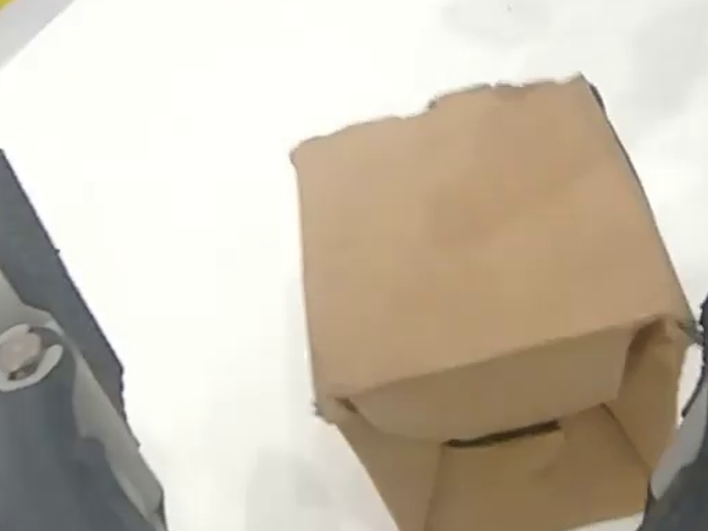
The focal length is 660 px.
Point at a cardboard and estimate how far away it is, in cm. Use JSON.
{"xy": [501, 318], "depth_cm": 12.0}
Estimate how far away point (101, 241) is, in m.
0.277
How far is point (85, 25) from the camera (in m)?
0.418
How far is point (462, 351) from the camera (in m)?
0.117
